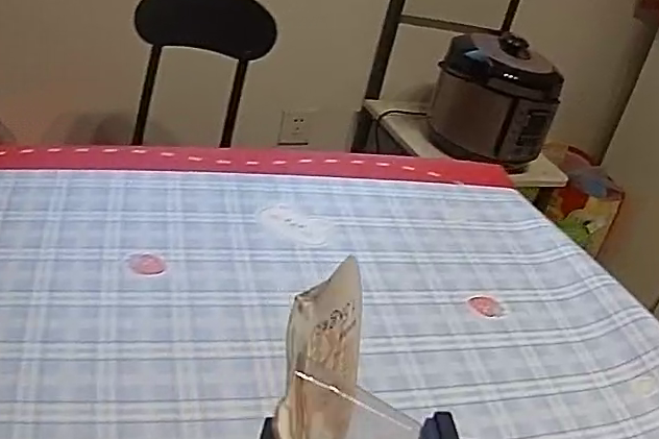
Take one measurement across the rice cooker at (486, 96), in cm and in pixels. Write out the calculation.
Real span ≈ 27.2 cm
Edge pixels: (435, 82), (554, 115)
Span in the image = sqrt((554 - 435)^2 + (115 - 82)^2) = 123 px
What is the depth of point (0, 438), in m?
0.336
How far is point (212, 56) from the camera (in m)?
1.369
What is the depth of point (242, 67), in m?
1.041
